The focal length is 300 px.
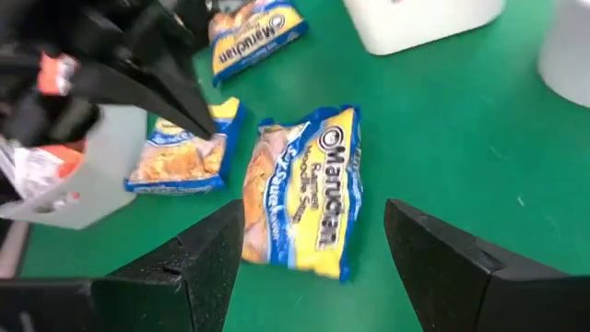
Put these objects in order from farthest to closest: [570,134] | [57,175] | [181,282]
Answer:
1. [57,175]
2. [570,134]
3. [181,282]

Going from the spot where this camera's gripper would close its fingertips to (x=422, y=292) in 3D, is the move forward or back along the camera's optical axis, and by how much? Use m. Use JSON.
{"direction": "back", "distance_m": 0.027}

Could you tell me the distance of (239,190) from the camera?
0.988 ft

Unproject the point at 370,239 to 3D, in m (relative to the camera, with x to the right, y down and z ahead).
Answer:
(0.056, 0.054, 0.223)

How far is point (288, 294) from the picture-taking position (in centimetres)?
23.0

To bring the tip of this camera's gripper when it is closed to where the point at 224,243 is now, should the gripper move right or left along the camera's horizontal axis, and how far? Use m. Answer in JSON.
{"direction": "left", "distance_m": 0.030}

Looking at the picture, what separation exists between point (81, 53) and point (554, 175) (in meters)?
0.303

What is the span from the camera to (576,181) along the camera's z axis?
0.608 feet

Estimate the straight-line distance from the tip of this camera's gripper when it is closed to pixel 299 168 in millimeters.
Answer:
124

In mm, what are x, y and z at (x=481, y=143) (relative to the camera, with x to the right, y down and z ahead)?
(137, -17, 220)

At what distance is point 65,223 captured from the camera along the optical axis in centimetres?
35.8

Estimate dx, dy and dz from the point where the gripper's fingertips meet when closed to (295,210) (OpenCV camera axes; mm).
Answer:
(-10, 13, 110)

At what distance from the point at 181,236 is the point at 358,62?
283 millimetres

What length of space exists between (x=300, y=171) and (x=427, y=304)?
0.157 metres

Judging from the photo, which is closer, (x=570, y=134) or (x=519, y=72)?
(x=570, y=134)

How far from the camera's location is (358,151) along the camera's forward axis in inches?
9.06

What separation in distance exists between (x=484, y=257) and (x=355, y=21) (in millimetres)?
266

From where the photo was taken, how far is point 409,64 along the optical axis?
283 millimetres

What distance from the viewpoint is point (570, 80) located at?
0.656 ft

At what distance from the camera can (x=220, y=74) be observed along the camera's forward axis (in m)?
0.381

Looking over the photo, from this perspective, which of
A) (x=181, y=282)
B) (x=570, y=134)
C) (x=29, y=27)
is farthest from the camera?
(x=570, y=134)

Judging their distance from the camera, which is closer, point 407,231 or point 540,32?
point 407,231

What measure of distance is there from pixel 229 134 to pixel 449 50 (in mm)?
225

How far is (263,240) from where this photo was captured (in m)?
0.222

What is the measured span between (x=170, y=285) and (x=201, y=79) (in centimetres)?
41.4

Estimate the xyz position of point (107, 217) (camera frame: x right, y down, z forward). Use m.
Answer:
(-0.234, 0.063, 0.375)
